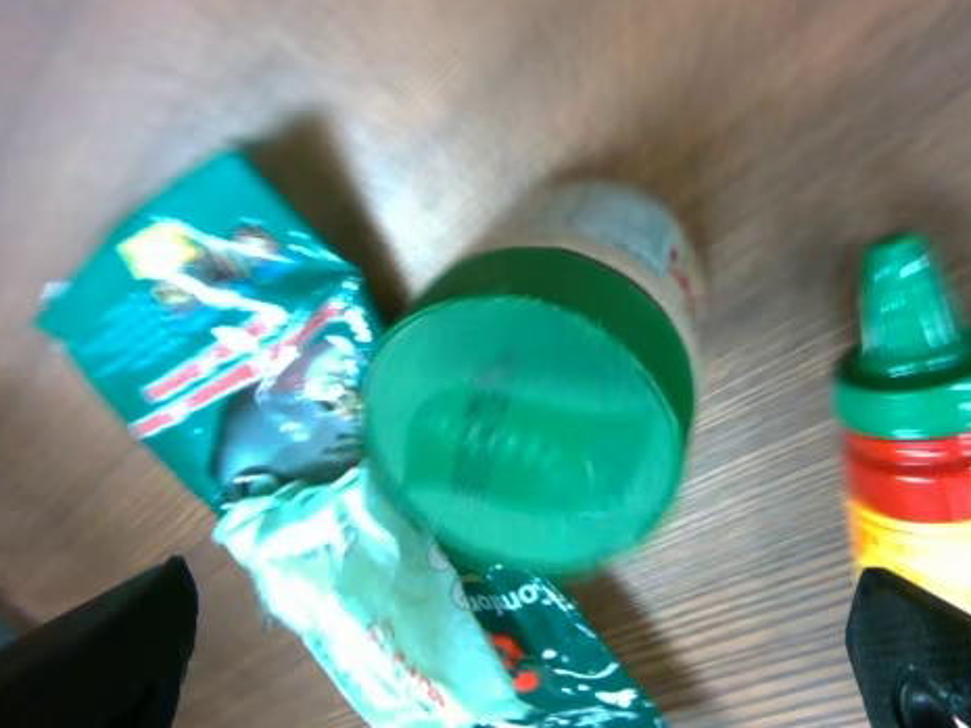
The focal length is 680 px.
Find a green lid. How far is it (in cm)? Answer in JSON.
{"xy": [930, 380], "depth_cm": 15.1}
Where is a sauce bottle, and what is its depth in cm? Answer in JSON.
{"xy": [961, 520], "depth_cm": 15.3}
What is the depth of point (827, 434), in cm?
20.5
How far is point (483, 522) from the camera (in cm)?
14.4
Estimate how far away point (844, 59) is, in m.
0.159
